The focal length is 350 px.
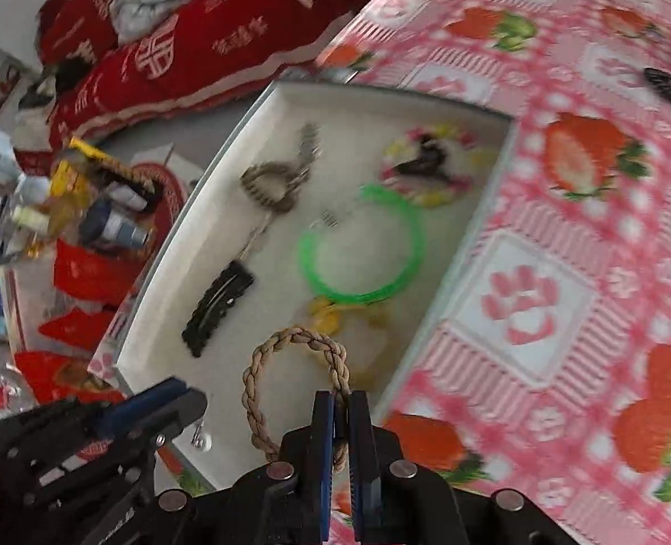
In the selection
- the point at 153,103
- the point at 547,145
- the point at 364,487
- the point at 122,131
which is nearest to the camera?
the point at 364,487

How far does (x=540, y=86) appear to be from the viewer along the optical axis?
212 millimetres

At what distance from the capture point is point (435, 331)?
190 millimetres

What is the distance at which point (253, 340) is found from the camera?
0.759ft

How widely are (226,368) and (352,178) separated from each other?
162 millimetres

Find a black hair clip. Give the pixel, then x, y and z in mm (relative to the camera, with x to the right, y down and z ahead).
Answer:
[217, 309], at (-86, 25, 243)

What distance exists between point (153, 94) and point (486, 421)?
1574 mm

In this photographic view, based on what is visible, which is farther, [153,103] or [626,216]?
[153,103]

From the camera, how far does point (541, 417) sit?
15.1cm

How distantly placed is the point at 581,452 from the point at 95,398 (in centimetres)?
65.1

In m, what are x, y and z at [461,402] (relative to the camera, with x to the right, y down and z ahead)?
(0.069, 0.070, 0.172)

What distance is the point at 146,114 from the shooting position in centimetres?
131.0

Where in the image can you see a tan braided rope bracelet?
[285,376]

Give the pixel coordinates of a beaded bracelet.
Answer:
(270, 187)

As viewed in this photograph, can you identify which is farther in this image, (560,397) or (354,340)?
(354,340)

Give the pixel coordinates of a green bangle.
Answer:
(363, 247)

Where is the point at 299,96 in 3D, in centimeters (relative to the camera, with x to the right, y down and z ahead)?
(-3.1, -15.6, 27.6)

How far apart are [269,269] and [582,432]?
0.227 m

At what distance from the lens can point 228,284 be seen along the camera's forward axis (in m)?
0.245

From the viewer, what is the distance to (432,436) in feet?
0.562

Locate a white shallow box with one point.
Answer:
(465, 235)

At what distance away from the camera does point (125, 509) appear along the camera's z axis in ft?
0.286
